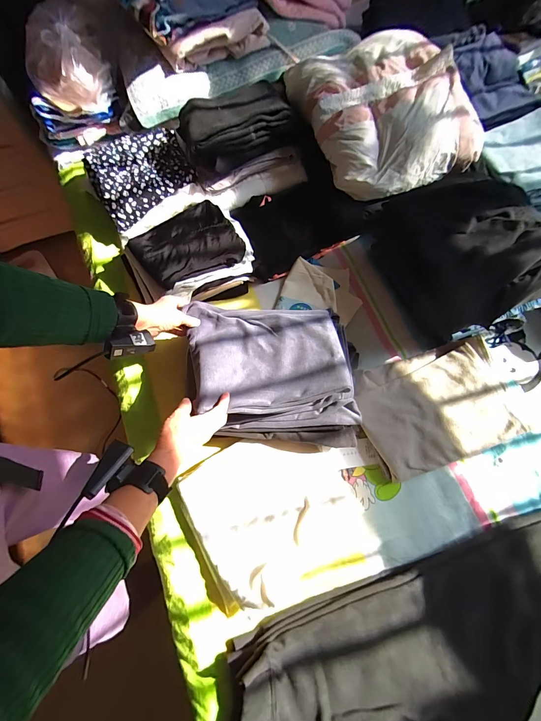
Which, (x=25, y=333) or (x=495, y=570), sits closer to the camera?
(x=25, y=333)

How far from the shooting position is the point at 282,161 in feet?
2.710

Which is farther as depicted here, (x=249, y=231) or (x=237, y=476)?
(x=249, y=231)

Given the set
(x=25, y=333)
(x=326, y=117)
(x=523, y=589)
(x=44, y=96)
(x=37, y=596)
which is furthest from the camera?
(x=44, y=96)

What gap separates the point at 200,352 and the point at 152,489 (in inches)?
11.30

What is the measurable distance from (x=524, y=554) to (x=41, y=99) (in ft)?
5.088

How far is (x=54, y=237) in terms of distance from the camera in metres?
1.627

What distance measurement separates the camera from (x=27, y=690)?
208 millimetres

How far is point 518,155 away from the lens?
0.793 m

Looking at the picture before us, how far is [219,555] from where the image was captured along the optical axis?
579 millimetres

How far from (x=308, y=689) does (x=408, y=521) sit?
13.08 inches

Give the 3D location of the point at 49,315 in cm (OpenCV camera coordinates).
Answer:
(-26.3, -5.4, 36.3)

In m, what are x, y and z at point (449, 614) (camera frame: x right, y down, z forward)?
(0.322, 0.455, 0.549)

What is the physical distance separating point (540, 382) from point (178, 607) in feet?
2.930

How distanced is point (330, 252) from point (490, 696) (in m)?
0.939

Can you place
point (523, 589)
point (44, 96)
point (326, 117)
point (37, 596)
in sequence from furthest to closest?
point (44, 96) → point (326, 117) → point (523, 589) → point (37, 596)

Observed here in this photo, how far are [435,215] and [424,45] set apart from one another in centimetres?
43.9

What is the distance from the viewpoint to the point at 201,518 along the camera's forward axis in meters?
0.600

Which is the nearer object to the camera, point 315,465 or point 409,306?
point 315,465

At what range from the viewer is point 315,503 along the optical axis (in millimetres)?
595

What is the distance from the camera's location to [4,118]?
3.496 ft

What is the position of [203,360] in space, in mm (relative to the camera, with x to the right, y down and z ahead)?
(-128, 0, 584)

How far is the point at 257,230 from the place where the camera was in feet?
2.748
